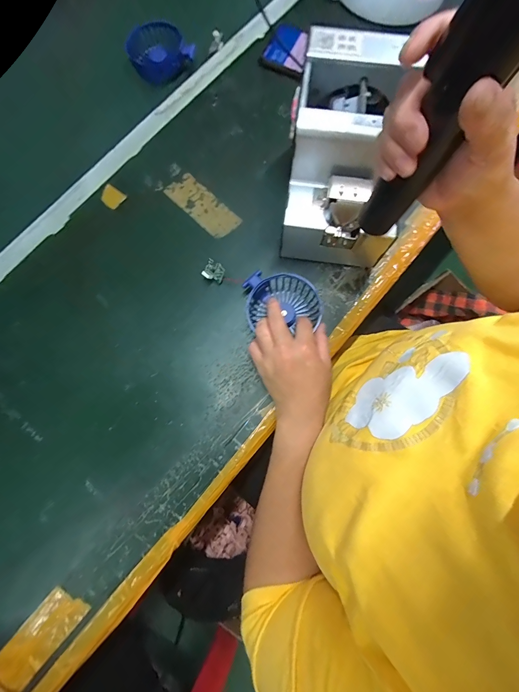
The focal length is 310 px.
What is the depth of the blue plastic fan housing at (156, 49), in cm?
49.5
